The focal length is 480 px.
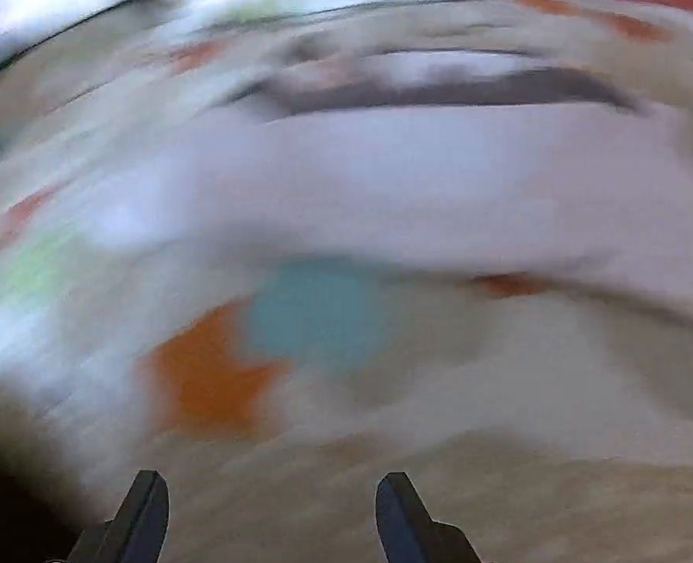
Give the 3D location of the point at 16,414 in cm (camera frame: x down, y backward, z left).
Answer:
(9.2, -28.2, 24.2)

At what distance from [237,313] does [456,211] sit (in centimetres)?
13.9

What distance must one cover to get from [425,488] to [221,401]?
120 millimetres

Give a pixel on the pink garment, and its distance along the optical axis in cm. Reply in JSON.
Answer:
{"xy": [394, 186], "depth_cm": 27.9}

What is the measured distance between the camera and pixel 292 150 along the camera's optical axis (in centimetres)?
34.5

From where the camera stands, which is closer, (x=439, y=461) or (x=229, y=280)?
(x=439, y=461)

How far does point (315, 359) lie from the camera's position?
0.817ft

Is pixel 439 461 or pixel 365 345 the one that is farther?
pixel 365 345

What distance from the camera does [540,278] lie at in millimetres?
254

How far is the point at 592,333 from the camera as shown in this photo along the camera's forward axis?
0.742 ft

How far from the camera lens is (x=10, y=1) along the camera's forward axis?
1.923 feet

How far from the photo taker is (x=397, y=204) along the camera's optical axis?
0.28 metres

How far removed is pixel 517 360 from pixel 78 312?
0.968 feet

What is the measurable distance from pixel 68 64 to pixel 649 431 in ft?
3.10

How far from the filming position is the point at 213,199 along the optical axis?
1.184 ft

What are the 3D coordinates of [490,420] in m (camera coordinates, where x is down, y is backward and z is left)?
(0.062, -0.211, -0.069)

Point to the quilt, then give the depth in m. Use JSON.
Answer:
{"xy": [551, 411], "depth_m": 0.207}

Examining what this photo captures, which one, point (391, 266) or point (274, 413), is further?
point (391, 266)

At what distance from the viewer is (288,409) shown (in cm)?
23.7
